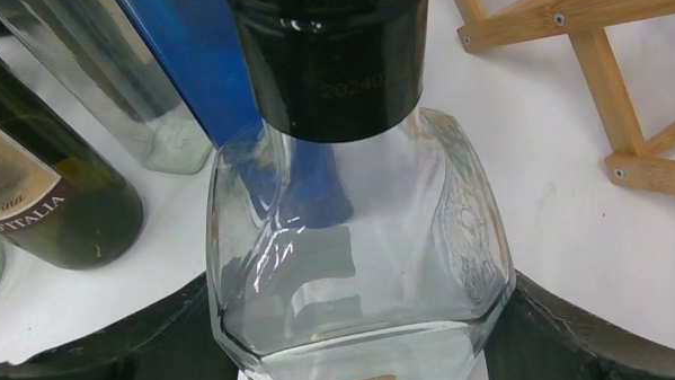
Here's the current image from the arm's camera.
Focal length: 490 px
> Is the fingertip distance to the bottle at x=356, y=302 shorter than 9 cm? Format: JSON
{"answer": true}
